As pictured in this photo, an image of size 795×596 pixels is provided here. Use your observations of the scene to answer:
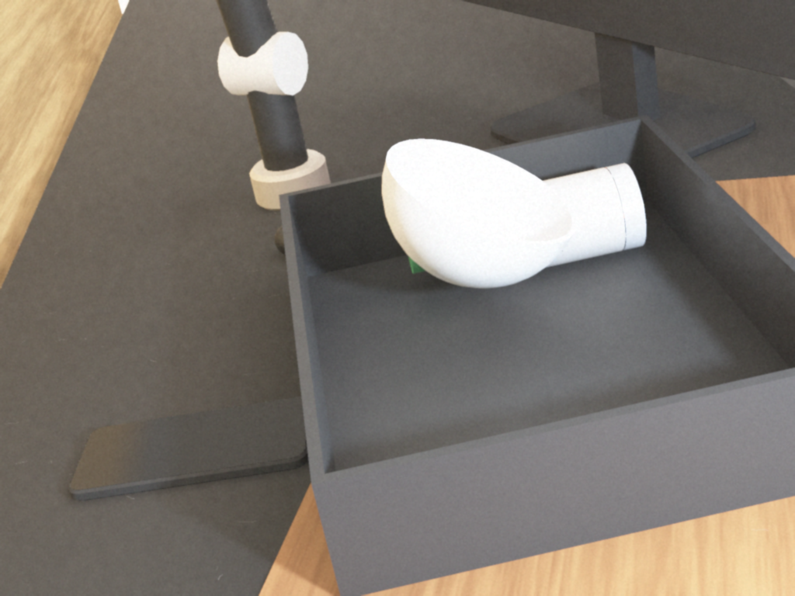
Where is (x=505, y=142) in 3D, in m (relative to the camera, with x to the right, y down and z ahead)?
(0.105, -0.152, 1.180)

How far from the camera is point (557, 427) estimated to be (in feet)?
1.987

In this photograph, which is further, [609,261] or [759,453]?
[609,261]

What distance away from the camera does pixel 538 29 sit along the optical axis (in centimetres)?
150.9

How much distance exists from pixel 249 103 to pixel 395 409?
1.412 ft

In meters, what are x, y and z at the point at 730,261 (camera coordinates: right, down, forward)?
(0.224, -0.024, 0.814)

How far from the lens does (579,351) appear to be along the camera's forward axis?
80.6 cm

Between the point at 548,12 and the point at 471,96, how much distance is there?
172 mm

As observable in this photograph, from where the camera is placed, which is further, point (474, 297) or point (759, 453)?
point (474, 297)

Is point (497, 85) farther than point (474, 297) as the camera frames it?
Yes

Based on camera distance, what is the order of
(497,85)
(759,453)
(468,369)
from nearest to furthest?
(759,453)
(468,369)
(497,85)

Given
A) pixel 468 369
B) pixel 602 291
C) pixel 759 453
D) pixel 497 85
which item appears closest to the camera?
pixel 759 453

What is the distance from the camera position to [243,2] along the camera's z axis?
3.424ft

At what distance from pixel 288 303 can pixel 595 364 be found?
10.87 inches

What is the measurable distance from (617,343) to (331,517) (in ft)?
0.910

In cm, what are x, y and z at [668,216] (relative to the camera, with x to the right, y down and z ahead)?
(21.1, -6.4, 94.1)

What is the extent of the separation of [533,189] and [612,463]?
0.299 metres

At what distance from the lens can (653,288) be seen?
86.3cm

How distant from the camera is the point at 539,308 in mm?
867

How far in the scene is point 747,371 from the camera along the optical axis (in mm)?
749

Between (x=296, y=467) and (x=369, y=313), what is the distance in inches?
7.37

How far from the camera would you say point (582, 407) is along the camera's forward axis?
74.6 centimetres

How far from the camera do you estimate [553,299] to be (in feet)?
2.869
